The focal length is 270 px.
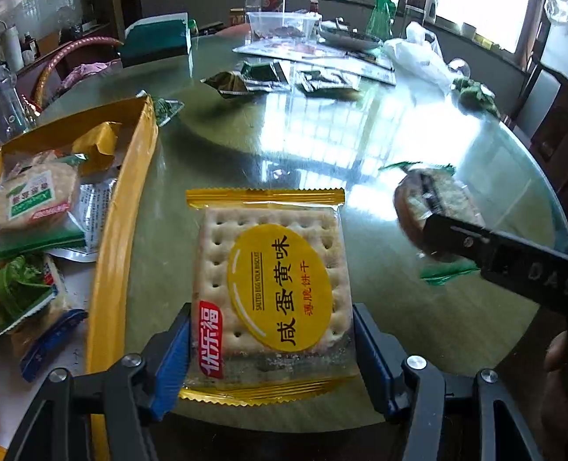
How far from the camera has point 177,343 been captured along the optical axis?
79mm

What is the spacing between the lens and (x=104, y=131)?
192 millimetres

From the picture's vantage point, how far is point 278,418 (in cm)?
13.3

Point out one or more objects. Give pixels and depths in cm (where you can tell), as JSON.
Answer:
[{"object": "clear plastic tub", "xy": [282, 25]}, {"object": "yellow box", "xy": [117, 231], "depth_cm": 13.1}, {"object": "white plastic bag", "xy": [415, 54], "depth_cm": 43.1}, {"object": "square yellow-trimmed biscuit packet", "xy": [271, 284], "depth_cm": 10.3}, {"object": "green bottle", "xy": [383, 3]}, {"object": "round table", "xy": [429, 135], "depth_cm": 32.2}]

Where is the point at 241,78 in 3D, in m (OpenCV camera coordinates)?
(-0.049, -0.184, 0.287)

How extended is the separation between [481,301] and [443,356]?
2.72 inches

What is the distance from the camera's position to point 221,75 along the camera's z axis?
0.276 metres

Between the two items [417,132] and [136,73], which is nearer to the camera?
[417,132]

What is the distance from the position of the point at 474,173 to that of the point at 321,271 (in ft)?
1.040

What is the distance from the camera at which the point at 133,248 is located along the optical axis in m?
0.193

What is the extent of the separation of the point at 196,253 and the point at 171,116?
226 mm

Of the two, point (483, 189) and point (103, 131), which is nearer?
point (103, 131)

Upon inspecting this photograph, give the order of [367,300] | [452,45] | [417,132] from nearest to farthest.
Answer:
[367,300], [417,132], [452,45]

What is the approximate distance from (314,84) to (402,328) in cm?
30.6

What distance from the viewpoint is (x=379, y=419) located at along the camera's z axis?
0.133 m

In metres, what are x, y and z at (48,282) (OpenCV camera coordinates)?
(-0.143, 0.030, 0.115)

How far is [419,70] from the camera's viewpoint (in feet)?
1.477

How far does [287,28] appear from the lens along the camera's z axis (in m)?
0.524
